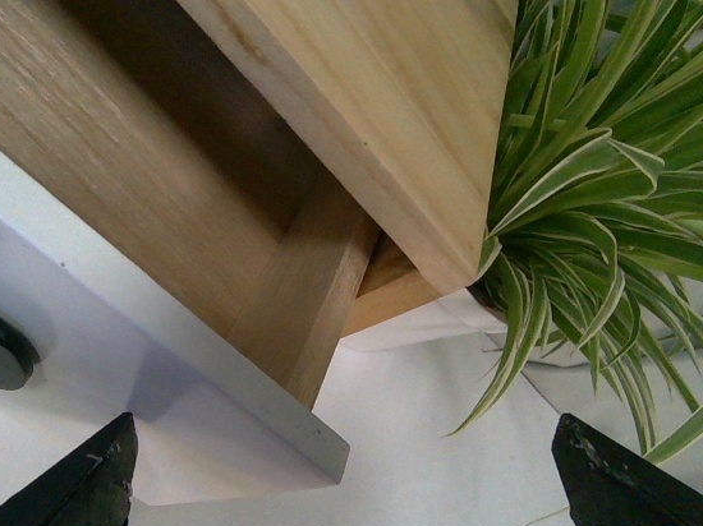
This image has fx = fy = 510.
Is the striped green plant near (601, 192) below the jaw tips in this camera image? No.
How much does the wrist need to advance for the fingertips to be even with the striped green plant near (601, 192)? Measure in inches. 6.2 in.
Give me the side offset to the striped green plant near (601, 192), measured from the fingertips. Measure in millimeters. 135 mm right.
